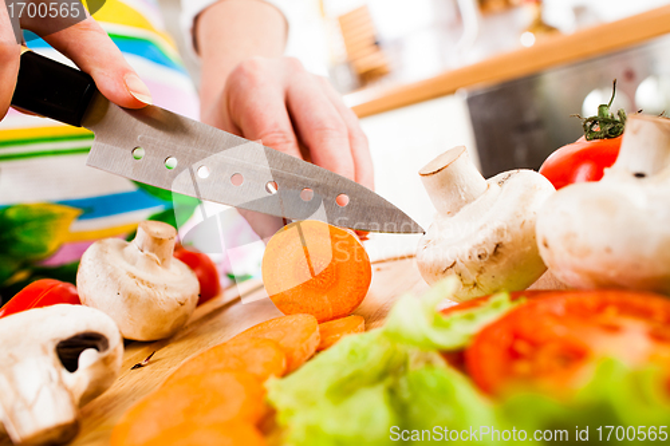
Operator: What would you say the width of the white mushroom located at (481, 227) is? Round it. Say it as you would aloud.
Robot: six centimetres
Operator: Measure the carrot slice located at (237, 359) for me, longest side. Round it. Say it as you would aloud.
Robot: four centimetres
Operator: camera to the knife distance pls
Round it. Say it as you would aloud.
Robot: twenty-nine centimetres
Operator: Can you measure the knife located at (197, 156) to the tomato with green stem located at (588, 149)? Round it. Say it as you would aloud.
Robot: twenty centimetres
